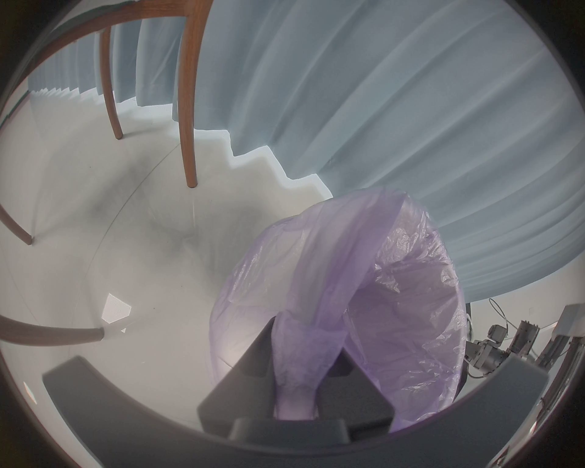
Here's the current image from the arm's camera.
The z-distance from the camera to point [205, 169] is 39.6 centimetres.
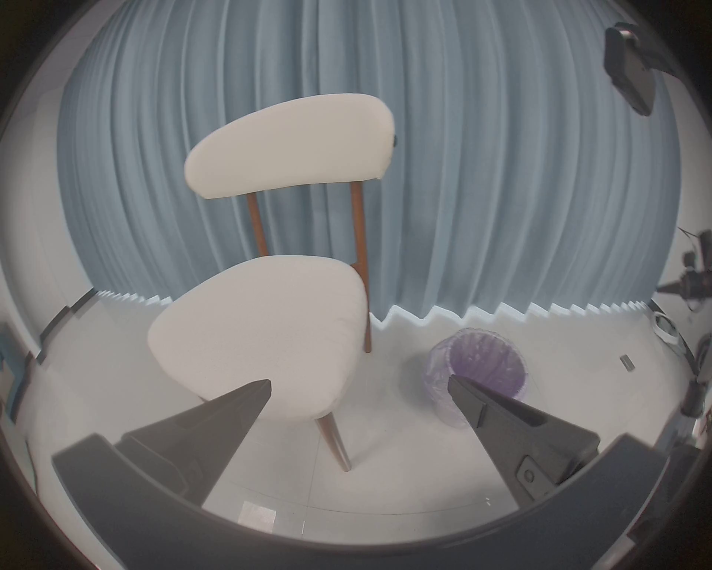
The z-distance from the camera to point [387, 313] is 82.9 centimetres.
